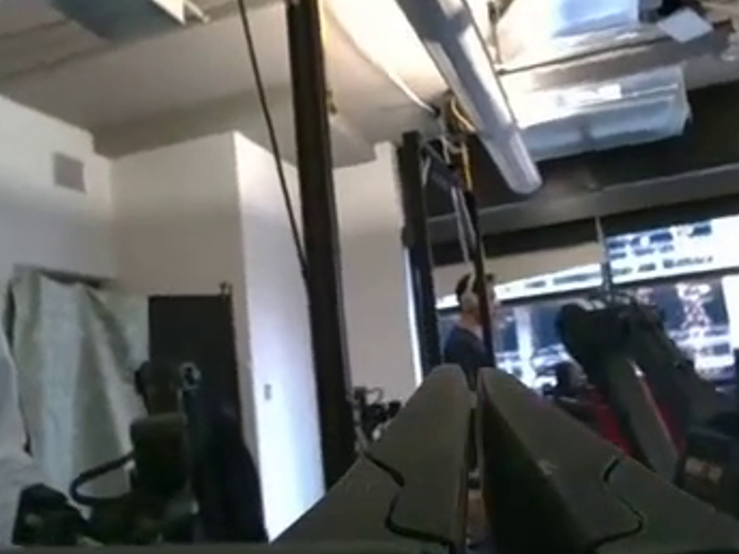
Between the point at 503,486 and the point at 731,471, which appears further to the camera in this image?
the point at 731,471

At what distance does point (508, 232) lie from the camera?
4952 mm

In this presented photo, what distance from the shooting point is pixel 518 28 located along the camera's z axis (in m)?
3.508

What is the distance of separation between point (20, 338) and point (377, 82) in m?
2.196

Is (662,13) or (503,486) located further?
(662,13)

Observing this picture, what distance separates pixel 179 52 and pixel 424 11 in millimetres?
1606

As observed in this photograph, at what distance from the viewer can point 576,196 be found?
4.724 m

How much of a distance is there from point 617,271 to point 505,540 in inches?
193.59

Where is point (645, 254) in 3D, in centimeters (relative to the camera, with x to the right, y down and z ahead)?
(188.1, -15.4, 465.5)

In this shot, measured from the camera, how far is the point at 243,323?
3949 millimetres

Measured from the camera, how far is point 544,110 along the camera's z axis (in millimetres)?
4173

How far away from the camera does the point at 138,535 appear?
530mm

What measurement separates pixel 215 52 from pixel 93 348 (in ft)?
5.247

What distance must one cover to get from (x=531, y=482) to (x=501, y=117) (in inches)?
147.25

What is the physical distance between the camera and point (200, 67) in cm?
376.5

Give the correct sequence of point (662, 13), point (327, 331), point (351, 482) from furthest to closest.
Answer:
point (662, 13) > point (327, 331) > point (351, 482)

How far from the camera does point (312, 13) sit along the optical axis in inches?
35.74

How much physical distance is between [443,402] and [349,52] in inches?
147.55

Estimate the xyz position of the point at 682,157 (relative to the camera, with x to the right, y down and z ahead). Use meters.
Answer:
(2.071, -0.790, 4.502)

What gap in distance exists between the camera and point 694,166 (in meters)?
4.467

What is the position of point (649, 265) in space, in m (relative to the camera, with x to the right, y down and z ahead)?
(1.903, -0.081, 4.636)

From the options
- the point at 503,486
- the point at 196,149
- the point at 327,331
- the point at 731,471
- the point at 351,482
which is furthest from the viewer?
the point at 196,149

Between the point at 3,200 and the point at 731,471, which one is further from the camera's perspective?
the point at 3,200
